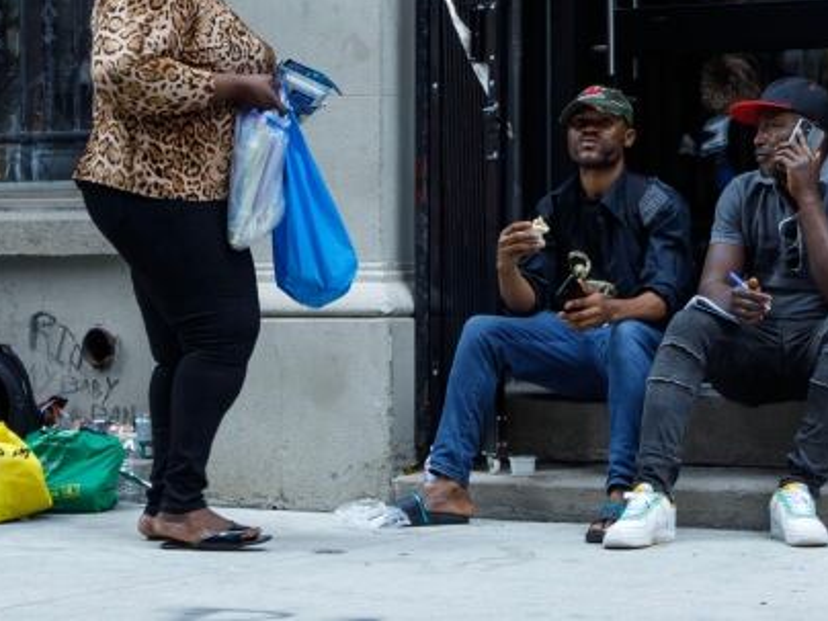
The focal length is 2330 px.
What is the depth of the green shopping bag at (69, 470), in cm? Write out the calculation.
Opposite edges: (28, 447), (124, 447)
Real size ~ 33.9 cm
Size in pixels = 124 - 28 = 96 px
Distance = focal length * real size / size in pixels = 2330 * 33.9 / 96 = 822.8 cm
